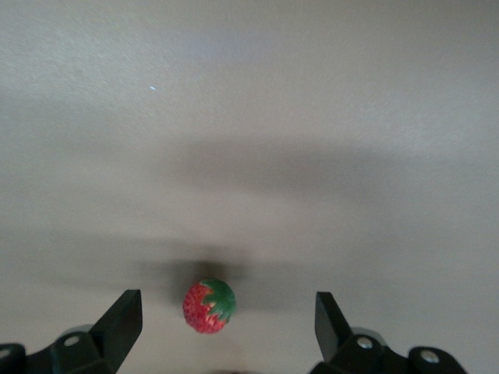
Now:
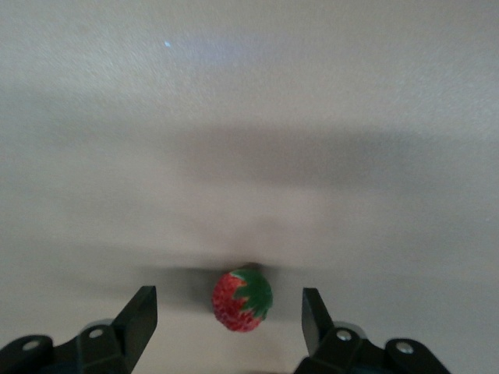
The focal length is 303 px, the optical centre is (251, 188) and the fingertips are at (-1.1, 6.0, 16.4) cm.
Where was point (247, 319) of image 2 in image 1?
[213, 323]
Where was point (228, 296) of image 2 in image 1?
[198, 302]
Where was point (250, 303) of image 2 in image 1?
[216, 308]
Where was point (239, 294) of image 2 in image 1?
[207, 300]
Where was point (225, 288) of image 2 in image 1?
[195, 296]
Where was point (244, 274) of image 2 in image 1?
[211, 284]
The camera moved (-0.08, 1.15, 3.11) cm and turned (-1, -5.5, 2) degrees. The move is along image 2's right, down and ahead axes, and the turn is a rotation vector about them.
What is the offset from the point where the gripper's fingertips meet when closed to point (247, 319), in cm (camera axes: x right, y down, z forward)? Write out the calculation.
Match in image 1: (213, 323)
Lens distortion: small
Without the rotation = (213, 323) rotated by (1, 5.5, -2) degrees = (247, 317)
Shift in y = 317 - 319 = -2 px, too small to triangulate
Estimated depth: about 15.0 cm
Right of the camera = (x - centre x) * depth / focal length = (247 - 251) * 15.0 / 303 = -0.2 cm
Down from the camera = (y - centre y) * depth / focal length = (319 - 188) * 15.0 / 303 = 6.5 cm
From the fingertips = (right, down, depth) - fingertips = (-0.2, 6.5, 15.0) - (-1.1, 6.0, 16.4) = (0.9, 0.5, -1.4) cm
If I closed now, would that point be between the fingertips? yes
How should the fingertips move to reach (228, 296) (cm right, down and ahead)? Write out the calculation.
Match in image 1: (198, 302)
Lens distortion: small
Without the rotation = (198, 302) rotated by (1, 5.5, -2) degrees = (232, 296)
Shift in x = 232 - 228 = 4 px, too small to triangulate
Estimated depth: about 15.2 cm
Right of the camera = (x - centre x) * depth / focal length = (228 - 251) * 15.2 / 303 = -1.2 cm
Down from the camera = (y - centre y) * depth / focal length = (296 - 188) * 15.2 / 303 = 5.4 cm
From the fingertips = (right, down, depth) - fingertips = (-1.2, 5.4, 15.2) - (-1.1, 6.0, 16.4) = (-0.1, -0.6, -1.2) cm
If I closed now, would that point be between the fingertips? yes
